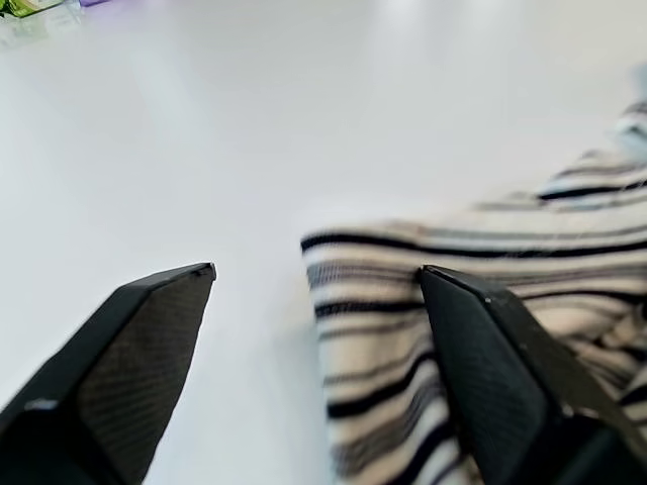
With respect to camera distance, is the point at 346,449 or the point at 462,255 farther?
the point at 462,255

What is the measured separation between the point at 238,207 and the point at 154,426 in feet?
0.343

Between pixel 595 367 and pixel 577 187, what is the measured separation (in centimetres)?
7.3

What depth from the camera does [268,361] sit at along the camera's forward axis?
0.331ft

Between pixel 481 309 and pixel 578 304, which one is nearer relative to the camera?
pixel 481 309

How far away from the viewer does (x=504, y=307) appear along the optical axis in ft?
0.211

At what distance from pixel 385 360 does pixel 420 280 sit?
0.027 metres

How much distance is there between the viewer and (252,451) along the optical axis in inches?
3.47

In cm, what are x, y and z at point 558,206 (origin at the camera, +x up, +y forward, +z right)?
(2.0, 11.8, 9.0)

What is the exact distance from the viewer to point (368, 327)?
90 millimetres

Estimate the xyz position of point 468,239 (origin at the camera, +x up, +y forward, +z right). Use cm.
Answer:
(0.7, 10.9, 5.1)

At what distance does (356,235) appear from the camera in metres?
0.105

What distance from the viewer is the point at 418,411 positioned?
0.081 meters

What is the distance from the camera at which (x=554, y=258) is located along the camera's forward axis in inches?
4.18

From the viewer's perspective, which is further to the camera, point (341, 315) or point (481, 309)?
point (341, 315)

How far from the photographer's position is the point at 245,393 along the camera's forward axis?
0.097 metres

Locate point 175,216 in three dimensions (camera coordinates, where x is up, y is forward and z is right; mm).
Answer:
(21, 153, -75)

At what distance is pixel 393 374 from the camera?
0.086 m

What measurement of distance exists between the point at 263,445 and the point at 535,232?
4.56 inches

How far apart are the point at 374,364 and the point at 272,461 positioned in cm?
3.9
